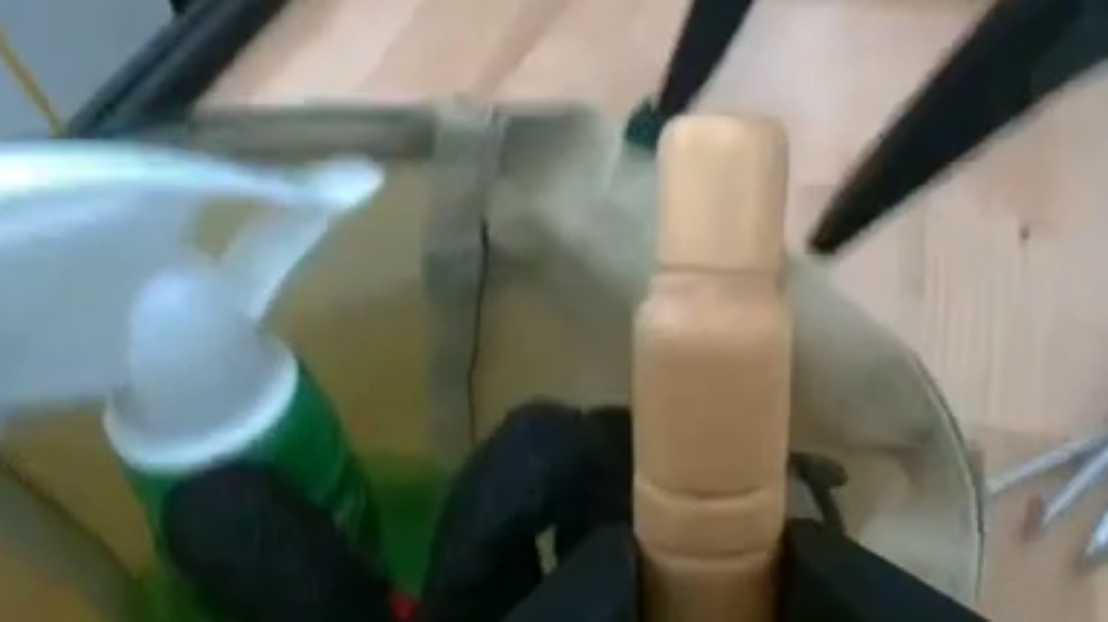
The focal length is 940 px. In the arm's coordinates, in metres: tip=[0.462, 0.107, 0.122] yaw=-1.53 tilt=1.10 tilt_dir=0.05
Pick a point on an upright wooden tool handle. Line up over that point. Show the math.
Upright wooden tool handle: pixel (710, 383)
Spot straight below the gripper: (699, 554)
Offset right in the picture ≈ 0.000 m
Offset up in the picture ≈ 0.003 m
Picture right, in the arm's axes = (cos(yaw), sin(yaw)) = (cos(-1.53), sin(-1.53)) = (0.041, -0.999)
Picture up, in the arm's axes = (-sin(yaw), cos(yaw)) = (0.999, 0.041)
Move = offset right × picture right + offset up × picture up = 0.000 × (0.041, -0.999) + 0.003 × (0.999, 0.041) = (0.003, 0.000) m
Target = tip + move = (0.462, 0.107) + (0.003, 0.000) = (0.465, 0.107) m
Length of the move = √(0.003² + 0.000²) = 0.003 m
Already lined up (within 0.02 m)? 0.003 < 0.02, so yes
